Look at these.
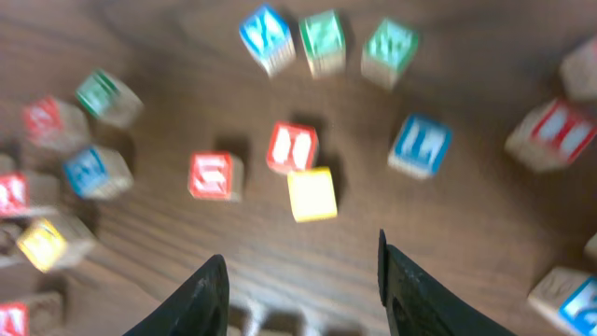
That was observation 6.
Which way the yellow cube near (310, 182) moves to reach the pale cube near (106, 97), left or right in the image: left.
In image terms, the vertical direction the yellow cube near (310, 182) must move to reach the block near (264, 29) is up.
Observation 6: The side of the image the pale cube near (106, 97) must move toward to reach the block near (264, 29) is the right.
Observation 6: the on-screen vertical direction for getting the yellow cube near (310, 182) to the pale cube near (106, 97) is up
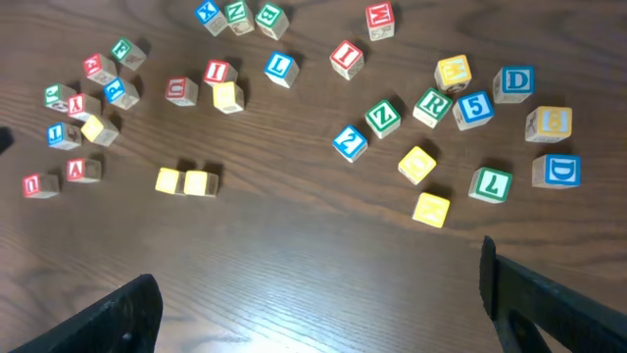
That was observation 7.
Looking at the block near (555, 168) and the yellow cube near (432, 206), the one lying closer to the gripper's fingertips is the yellow cube.
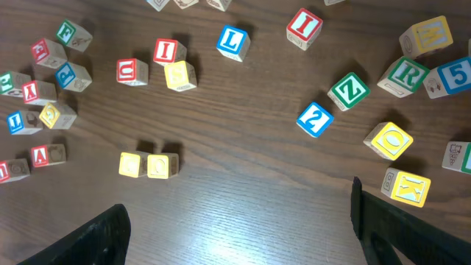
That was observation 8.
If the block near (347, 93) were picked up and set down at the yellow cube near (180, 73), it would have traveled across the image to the left.
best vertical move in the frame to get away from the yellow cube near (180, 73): down
